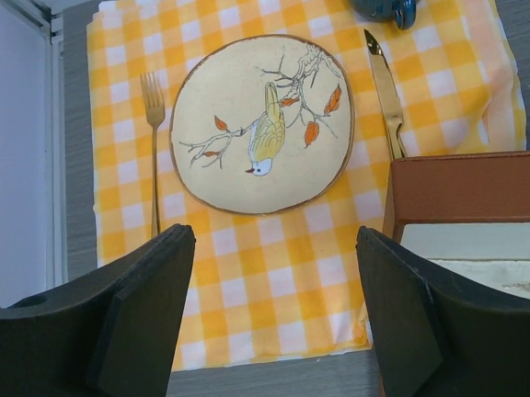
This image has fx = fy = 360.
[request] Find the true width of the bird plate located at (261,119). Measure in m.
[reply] approximately 0.194 m
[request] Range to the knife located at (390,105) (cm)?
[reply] approximately 36.8 cm
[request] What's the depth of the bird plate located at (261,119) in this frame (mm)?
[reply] approximately 386 mm
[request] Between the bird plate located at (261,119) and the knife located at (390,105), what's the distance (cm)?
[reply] approximately 13.4 cm
